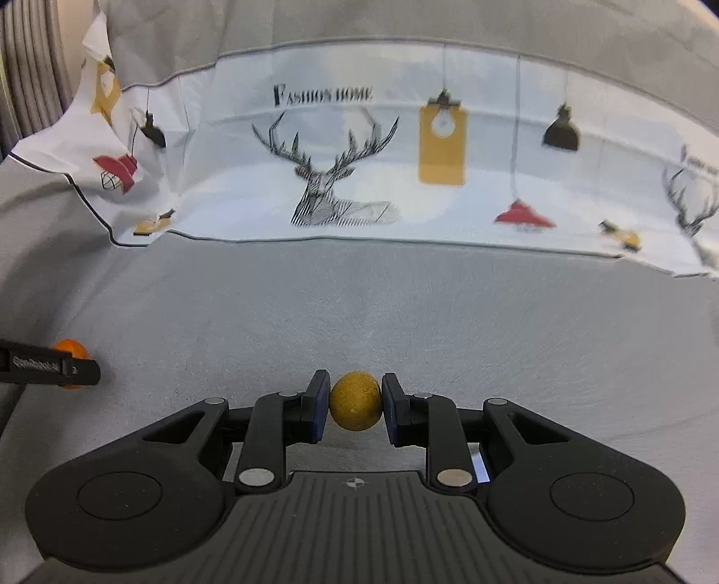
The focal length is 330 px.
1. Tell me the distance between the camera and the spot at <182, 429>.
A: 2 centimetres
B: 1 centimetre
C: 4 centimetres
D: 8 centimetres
D
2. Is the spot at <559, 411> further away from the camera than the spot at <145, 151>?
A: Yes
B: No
B
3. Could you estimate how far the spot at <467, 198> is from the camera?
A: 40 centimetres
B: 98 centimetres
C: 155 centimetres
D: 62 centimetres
A
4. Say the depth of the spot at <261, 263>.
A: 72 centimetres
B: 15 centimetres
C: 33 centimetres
C
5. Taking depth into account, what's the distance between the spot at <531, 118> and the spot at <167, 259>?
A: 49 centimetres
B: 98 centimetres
A
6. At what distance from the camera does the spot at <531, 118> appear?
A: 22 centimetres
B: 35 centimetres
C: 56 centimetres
B
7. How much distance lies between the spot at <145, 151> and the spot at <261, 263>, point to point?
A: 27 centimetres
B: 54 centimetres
A
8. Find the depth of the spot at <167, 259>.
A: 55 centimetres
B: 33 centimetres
B
